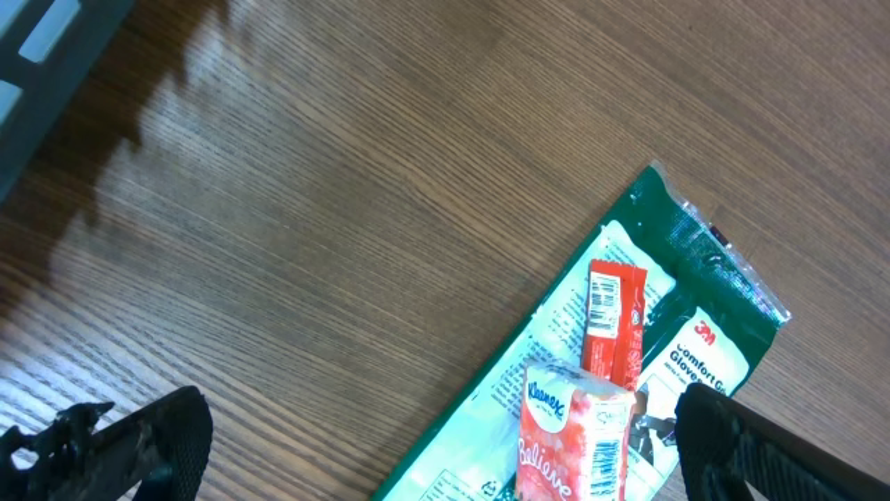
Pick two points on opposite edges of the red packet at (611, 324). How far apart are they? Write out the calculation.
Physical size ≈ 2.8 cm
Opposite edges: (588, 323), (642, 327)
Size in pixels = √((642 − 588)² + (327 − 323)²) = 54 px
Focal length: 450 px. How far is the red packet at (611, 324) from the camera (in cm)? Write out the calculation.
Depth = focal length × physical size ÷ size in pixels = 450 × 2.8 ÷ 54 = 23.3 cm
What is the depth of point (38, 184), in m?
0.197
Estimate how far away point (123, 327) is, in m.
0.205
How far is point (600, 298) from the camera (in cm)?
23.1
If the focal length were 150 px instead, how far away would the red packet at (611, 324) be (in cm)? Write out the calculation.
Depth = focal length × physical size ÷ size in pixels = 150 × 2.8 ÷ 54 = 7.8 cm
